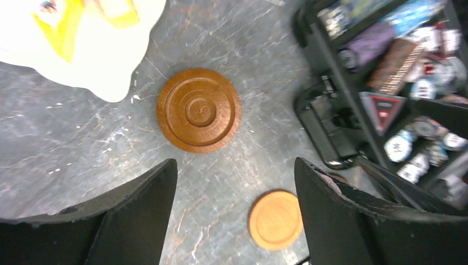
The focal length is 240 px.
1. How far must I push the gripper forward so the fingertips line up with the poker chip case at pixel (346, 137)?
14.8 centimetres
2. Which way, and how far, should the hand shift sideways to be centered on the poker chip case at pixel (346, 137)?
right 17.3 centimetres
